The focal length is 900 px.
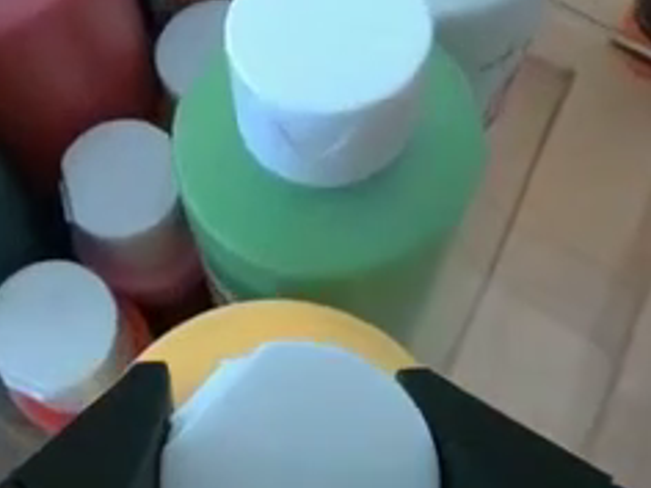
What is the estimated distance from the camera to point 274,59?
0.370 ft

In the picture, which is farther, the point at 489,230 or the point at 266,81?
the point at 489,230

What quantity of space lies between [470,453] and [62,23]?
108 mm

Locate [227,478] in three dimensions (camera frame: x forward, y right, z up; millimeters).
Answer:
(84, -10, -22)

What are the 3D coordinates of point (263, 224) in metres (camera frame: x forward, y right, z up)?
(0.133, -0.010, 0.003)

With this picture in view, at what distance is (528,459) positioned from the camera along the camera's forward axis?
83 mm

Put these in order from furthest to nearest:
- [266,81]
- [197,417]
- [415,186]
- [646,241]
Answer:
[646,241]
[415,186]
[266,81]
[197,417]

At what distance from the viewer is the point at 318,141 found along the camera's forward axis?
11.8 cm

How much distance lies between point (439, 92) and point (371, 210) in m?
0.02

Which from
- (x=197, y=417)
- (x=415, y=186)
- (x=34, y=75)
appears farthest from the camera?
(x=34, y=75)

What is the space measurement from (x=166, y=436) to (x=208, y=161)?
0.193 ft

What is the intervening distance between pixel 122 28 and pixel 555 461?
12.5 centimetres

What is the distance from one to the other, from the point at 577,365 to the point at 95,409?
0.682 feet

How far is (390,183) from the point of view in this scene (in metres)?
0.13

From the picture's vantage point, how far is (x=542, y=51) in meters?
0.31

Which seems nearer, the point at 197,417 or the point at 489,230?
the point at 197,417

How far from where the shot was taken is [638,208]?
0.963 ft

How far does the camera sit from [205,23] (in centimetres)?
19.0

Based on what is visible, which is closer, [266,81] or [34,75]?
[266,81]

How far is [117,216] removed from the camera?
6.56 inches

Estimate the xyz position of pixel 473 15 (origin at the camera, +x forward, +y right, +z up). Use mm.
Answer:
(159, 25, 39)

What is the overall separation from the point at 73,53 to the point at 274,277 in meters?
0.06

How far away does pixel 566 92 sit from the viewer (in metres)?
0.31
